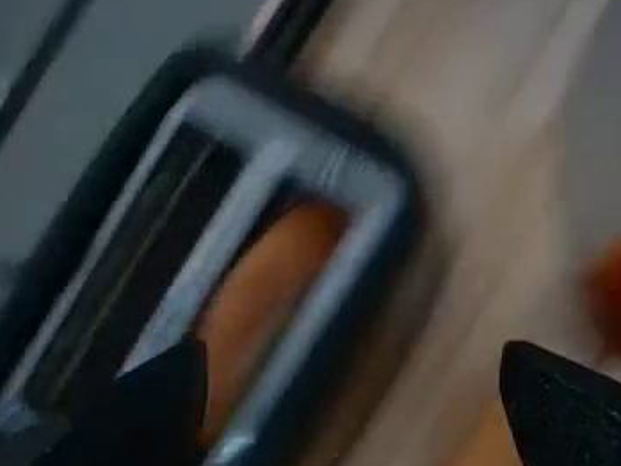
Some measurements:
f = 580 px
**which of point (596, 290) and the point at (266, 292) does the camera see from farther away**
Point (596, 290).

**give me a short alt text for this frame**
Blurry close-up of a two-slot toaster

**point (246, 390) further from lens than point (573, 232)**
No.

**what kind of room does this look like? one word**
Kitchen

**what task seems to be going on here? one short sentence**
The gripper seems to be putting bread into a toaster or taking it out.

